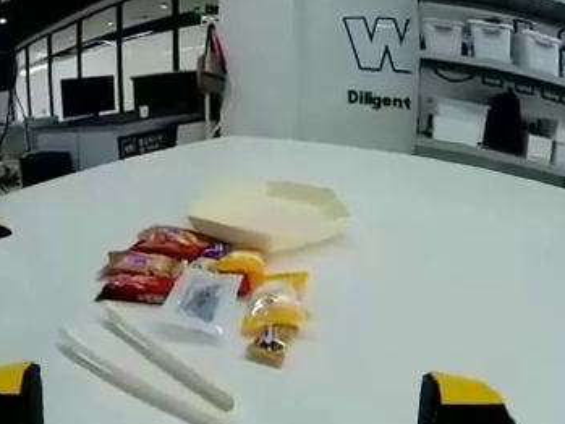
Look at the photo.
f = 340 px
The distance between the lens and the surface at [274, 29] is 243.8 cm.
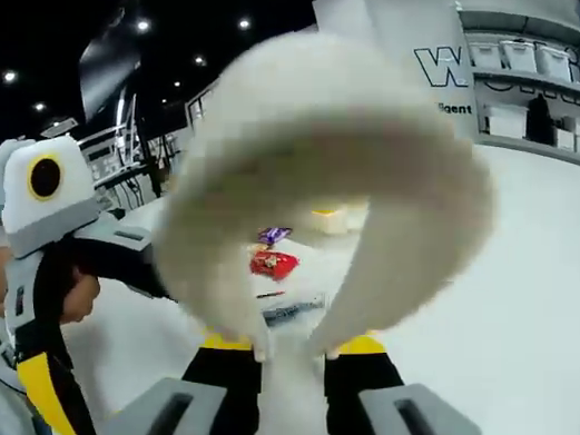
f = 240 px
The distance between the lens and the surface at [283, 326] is 15.1 cm.
